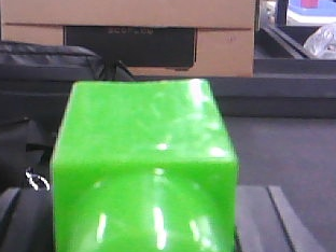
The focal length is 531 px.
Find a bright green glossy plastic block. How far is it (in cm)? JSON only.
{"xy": [144, 144], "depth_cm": 8.9}
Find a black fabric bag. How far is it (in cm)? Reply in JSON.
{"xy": [7, 89], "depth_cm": 74.8}
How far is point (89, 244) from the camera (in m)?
0.077
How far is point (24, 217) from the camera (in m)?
0.094
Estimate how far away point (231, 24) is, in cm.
99.8
